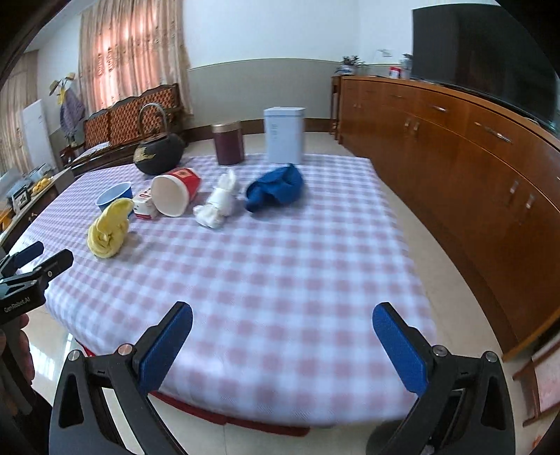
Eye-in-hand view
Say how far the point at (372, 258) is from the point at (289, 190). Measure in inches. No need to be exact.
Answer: 6 inches
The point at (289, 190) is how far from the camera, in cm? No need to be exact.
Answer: 29 centimetres
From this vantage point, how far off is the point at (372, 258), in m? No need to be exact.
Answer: 0.23 metres
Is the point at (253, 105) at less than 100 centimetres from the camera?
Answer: no
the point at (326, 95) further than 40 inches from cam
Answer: yes
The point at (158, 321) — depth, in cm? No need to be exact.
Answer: 18 centimetres
